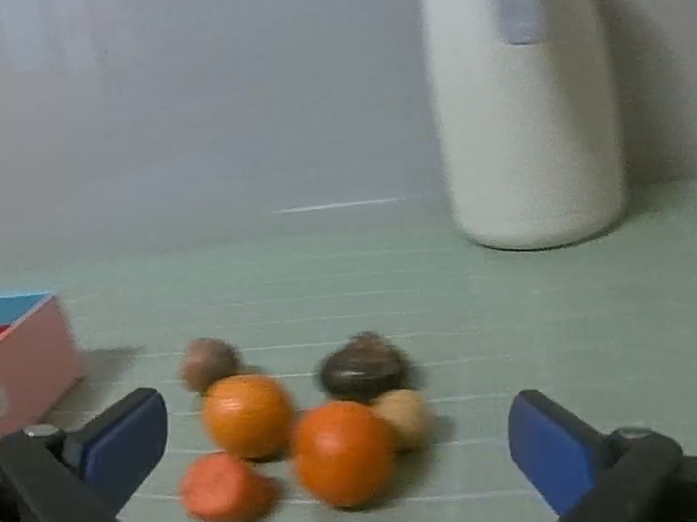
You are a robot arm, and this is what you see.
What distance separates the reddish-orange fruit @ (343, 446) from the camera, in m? 0.222
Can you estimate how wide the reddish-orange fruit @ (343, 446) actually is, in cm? 3.6
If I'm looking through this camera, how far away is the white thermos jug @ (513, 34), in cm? 33.5
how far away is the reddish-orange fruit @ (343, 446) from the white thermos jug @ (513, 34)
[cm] 23.7
